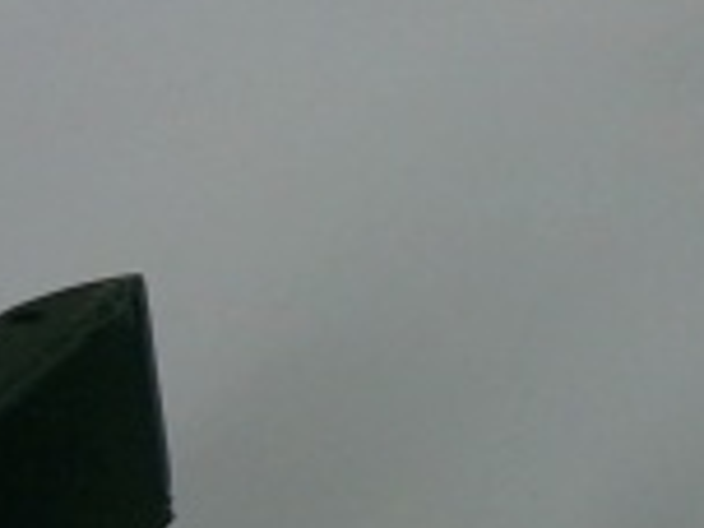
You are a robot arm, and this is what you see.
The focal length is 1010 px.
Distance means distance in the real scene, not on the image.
What's the spatial distance between the point at (400, 474) and the point at (182, 409)? Roughly is fine.
Answer:
0.05 m
Need the closer of the point at (196, 118) and the point at (692, 446) to the camera.
Answer:
the point at (692, 446)
Check: the point at (266, 451) nearer than 0.1 m to camera?
Answer:
nope
Are the camera and the point at (692, 465) less than 0.4 m apart?
Answer:
yep
Compared with the point at (400, 474), is the point at (646, 187) closer to the camera?
Answer:
nope
